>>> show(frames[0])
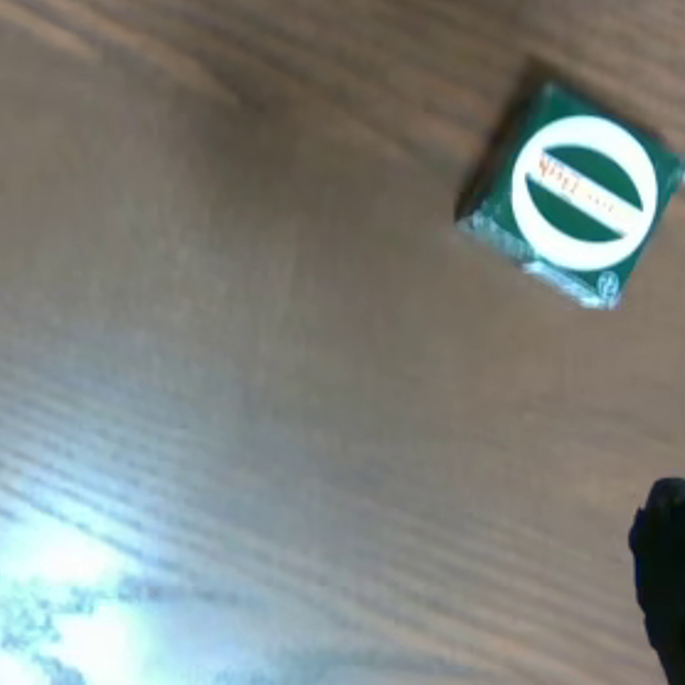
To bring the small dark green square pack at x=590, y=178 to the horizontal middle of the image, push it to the left.
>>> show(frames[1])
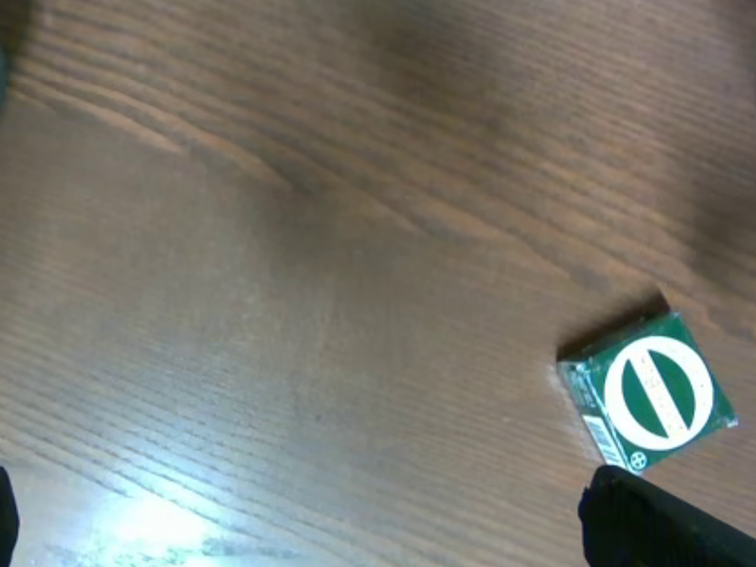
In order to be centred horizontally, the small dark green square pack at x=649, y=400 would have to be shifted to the left.
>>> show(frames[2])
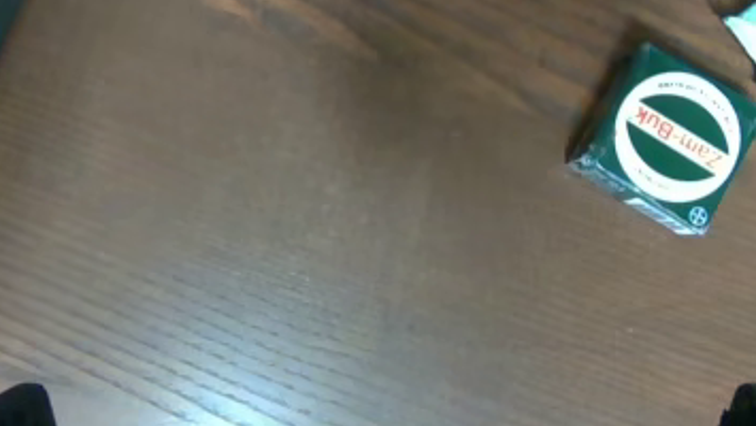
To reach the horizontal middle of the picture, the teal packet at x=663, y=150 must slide left.
